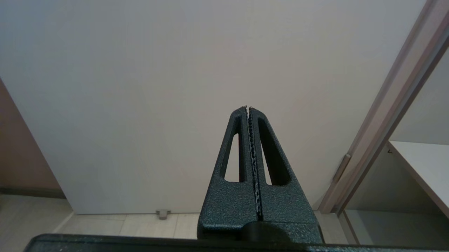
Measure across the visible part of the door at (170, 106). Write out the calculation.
True span ≈ 91.6 cm
Endpoints: (17, 106), (369, 106)
Apparent span = 369 − 17 = 352 px
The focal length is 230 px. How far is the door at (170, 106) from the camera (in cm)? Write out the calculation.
Depth = focal length × true span ÷ apparent span = 230 × 91.6 ÷ 352 = 59.9 cm
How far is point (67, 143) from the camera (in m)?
0.653
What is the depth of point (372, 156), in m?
0.670
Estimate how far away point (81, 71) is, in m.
0.523
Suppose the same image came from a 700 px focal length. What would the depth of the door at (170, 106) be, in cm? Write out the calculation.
Depth = focal length × true span ÷ apparent span = 700 × 91.6 ÷ 352 = 182.2 cm
